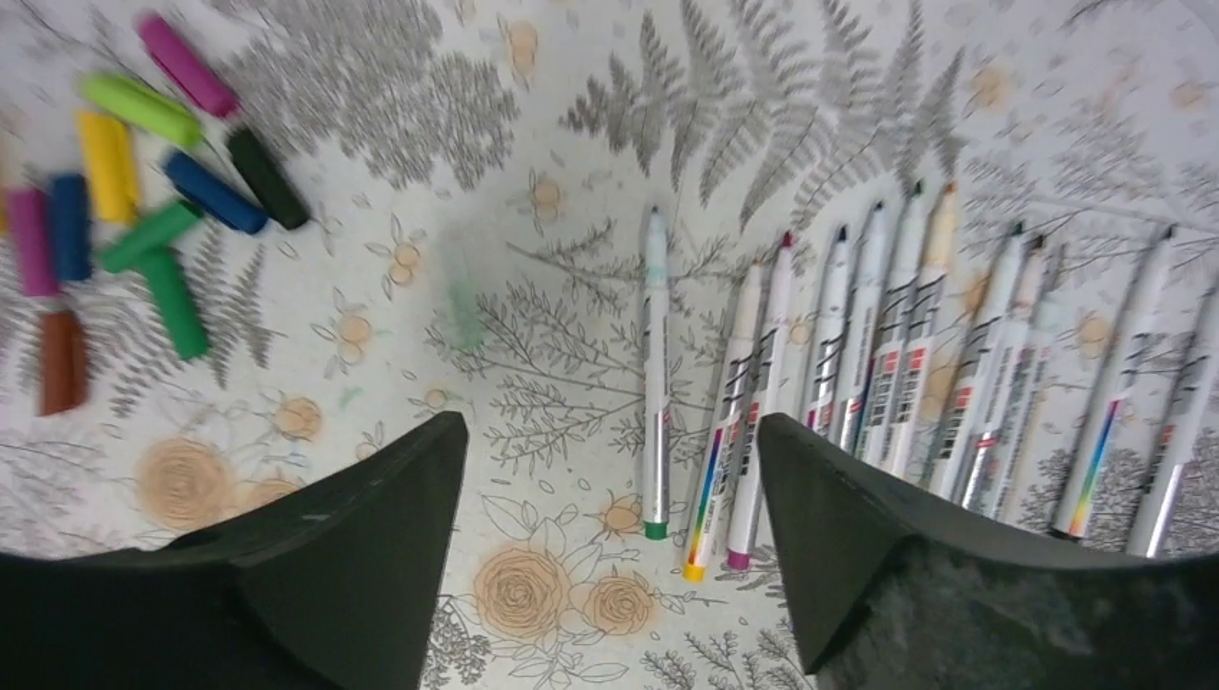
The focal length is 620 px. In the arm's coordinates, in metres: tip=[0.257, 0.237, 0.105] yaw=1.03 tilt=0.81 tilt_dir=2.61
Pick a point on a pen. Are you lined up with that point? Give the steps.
Pen: pixel (746, 503)
Going straight down, the gripper lands at: (618, 380)
Error right in the picture: about 0.050 m
Error up in the picture: about -0.049 m
Picture right, in the arm's axes = (cos(yaw), sin(yaw)) = (cos(1.03), sin(1.03)) = (0.515, 0.857)
Picture up, in the arm's axes = (-sin(yaw), cos(yaw)) = (-0.857, 0.515)
Move = error right * picture right + error up * picture up = 0.050 * (0.515, 0.857) + (-0.049) * (-0.857, 0.515) = (0.068, 0.018) m
New position = tip + move = (0.257, 0.237) + (0.068, 0.018) = (0.325, 0.255) m
Distance to move = sqrt(0.068^2 + 0.018^2) = 0.070 m
Lined up (within 0.02 m)? 0.070 >= 0.02, so no
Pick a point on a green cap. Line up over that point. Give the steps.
Green cap: pixel (158, 266)
Going straight down, the gripper lands at: (618, 380)
Error right in the picture: about -0.177 m
Error up in the picture: about 0.048 m
Picture right, in the arm's axes = (cos(yaw), sin(yaw)) = (cos(1.03), sin(1.03)) = (0.515, 0.857)
Picture up, in the arm's axes = (-sin(yaw), cos(yaw)) = (-0.857, 0.515)
Move = error right * picture right + error up * picture up = -0.177 * (0.515, 0.857) + 0.048 * (-0.857, 0.515) = (-0.132, -0.127) m
New position = tip + move = (0.257, 0.237) + (-0.132, -0.127) = (0.125, 0.110) m
Distance to move = sqrt((-0.132)^2 + (-0.127)^2) = 0.183 m
Lined up before the move (within 0.02 m)? 0.183 >= 0.02, so no
